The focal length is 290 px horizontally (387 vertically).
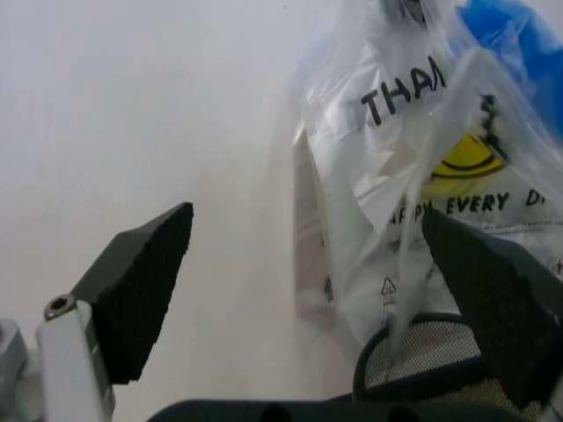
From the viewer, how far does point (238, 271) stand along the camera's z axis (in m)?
0.43

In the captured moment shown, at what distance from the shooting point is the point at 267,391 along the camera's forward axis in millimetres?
486

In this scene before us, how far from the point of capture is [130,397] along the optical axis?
0.44m

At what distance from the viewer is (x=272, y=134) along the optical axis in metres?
0.40

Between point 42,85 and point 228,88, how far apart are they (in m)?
0.22

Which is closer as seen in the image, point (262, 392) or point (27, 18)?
point (27, 18)

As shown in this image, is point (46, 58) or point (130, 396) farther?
point (130, 396)

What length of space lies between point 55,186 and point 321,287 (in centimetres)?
37.1

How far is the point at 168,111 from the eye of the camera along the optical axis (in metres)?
0.37

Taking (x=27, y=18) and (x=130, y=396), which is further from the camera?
(x=130, y=396)

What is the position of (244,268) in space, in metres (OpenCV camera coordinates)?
(-0.051, 0.064, 0.435)

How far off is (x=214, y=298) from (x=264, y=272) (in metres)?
0.08

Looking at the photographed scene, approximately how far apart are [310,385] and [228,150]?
332 millimetres

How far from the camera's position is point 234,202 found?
41.1 cm

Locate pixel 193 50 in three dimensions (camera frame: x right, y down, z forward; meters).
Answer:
(-0.107, -0.155, 0.361)

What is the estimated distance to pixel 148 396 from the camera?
448 mm

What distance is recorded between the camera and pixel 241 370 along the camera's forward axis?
470 millimetres

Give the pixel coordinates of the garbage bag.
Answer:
[413,176]
